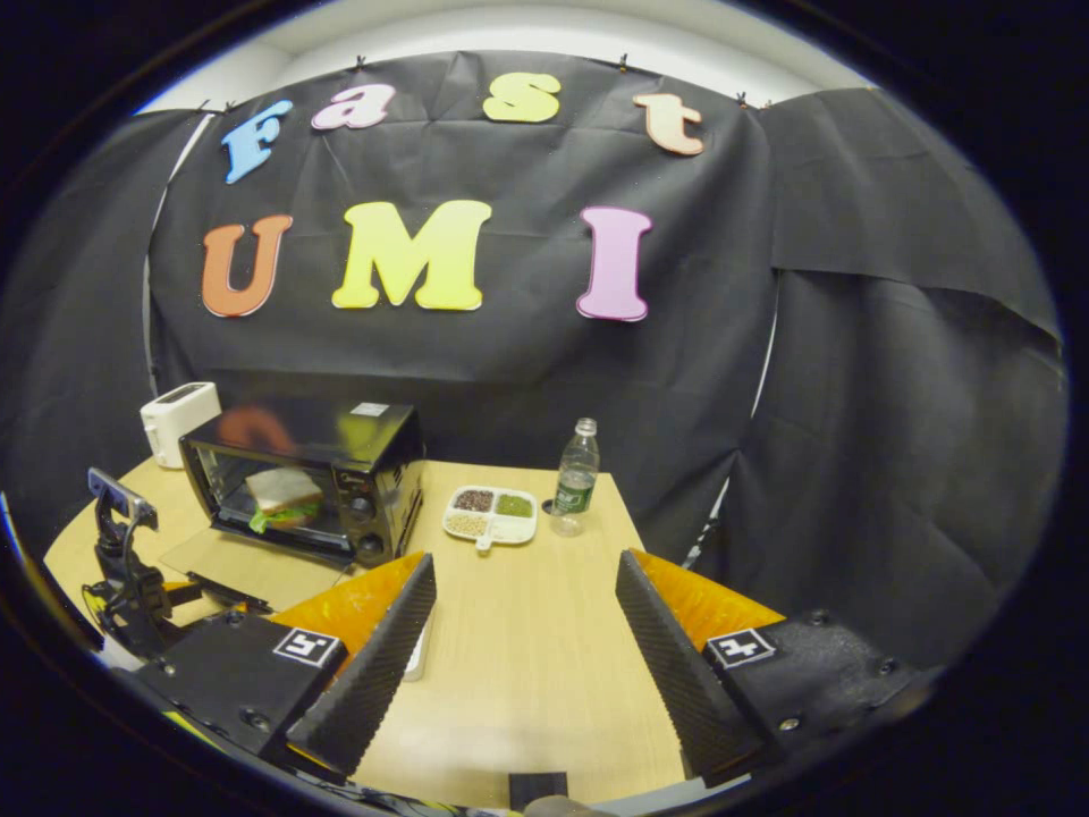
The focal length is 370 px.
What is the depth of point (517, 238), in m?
0.73
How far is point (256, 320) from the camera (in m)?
0.75
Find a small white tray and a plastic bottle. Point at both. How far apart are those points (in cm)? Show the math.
Small white tray: at (508, 529), depth ≈ 60.3 cm
Plastic bottle: at (580, 455), depth ≈ 56.3 cm
Gap across the image ≈ 18.8 cm
Depth gap = 60.3 - 56.3 = 4.0 cm
Distance = √(gap across the image² + depth gap²) = √(18.8² + 4.0²) = 19.2 cm
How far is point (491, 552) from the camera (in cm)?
55.4
